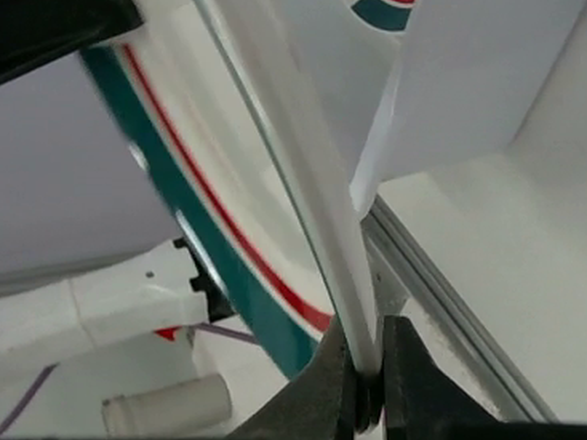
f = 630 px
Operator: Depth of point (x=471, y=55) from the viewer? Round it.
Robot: 32 cm
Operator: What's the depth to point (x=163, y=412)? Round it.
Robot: 95 cm
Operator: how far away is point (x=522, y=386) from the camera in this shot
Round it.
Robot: 45 cm
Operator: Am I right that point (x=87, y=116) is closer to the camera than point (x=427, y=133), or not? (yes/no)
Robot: no
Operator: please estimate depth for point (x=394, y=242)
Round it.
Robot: 57 cm
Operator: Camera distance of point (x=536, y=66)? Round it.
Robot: 36 cm
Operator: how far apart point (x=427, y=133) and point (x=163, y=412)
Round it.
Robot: 74 cm
